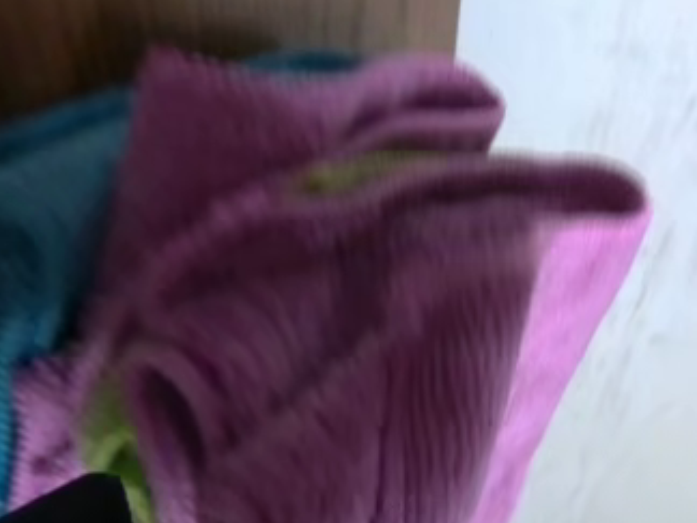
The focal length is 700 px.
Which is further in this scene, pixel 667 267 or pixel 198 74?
pixel 667 267

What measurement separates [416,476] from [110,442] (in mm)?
54

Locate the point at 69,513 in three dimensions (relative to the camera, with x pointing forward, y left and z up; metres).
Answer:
(0.089, 0.033, -0.030)

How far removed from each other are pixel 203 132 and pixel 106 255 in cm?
3.0

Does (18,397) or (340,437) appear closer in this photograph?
(340,437)

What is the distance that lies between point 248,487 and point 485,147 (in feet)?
0.45

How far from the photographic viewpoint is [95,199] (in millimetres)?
140

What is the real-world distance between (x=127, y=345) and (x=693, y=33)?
0.34 m

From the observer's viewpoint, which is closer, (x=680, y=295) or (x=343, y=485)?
(x=343, y=485)

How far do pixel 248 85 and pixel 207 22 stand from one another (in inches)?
2.42

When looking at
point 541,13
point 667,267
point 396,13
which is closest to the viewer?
point 396,13

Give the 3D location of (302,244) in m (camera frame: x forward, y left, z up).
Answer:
(0.138, 0.008, 0.003)

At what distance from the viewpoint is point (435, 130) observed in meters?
0.19

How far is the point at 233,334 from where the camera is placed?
12.5 centimetres

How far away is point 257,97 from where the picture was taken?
14.6 cm

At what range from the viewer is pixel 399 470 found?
4.69 inches

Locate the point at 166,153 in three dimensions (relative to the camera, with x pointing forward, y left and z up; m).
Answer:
(0.141, 0.034, 0.021)

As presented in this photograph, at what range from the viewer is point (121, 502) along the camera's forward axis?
0.337ft

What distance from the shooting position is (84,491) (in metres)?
0.09

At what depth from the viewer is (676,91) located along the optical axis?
1.217ft

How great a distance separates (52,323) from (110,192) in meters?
0.03

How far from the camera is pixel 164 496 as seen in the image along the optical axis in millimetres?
118

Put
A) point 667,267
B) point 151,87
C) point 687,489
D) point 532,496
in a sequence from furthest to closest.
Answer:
point 532,496
point 687,489
point 667,267
point 151,87
